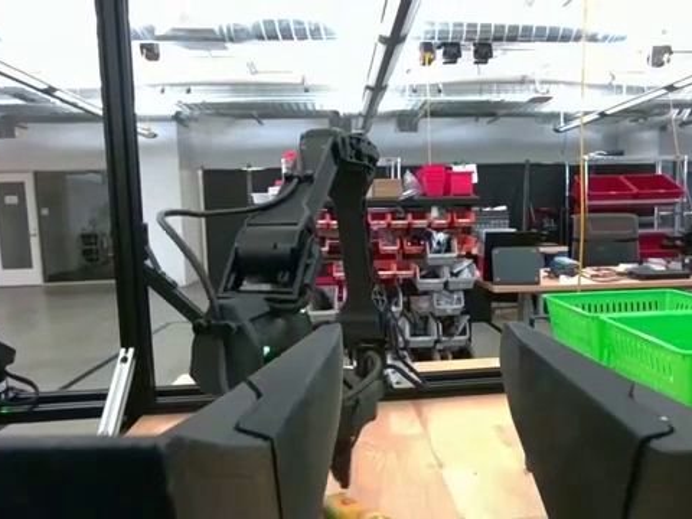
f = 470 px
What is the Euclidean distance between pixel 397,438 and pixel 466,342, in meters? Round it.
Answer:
1.9
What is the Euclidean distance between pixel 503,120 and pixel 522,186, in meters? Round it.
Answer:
0.8
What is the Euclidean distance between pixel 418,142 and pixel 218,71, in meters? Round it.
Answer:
2.1
